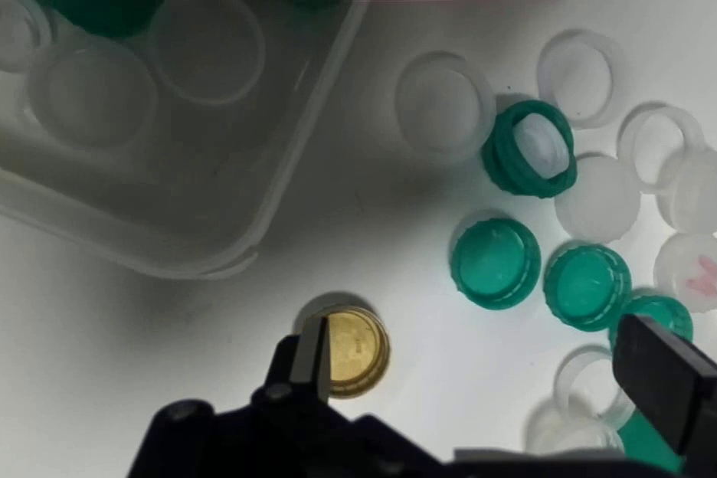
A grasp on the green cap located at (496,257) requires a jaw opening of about 4.1 cm.
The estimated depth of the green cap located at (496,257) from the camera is 23.6 cm.
